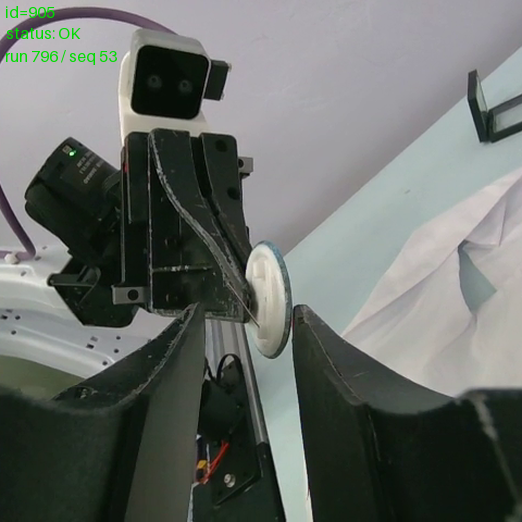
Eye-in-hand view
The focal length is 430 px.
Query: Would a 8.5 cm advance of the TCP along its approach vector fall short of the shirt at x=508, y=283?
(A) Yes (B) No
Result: (A) Yes
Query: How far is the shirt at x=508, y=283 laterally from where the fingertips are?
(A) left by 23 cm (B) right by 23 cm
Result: (B) right by 23 cm
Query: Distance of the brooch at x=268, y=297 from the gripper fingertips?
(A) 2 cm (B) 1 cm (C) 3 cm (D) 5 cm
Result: (B) 1 cm
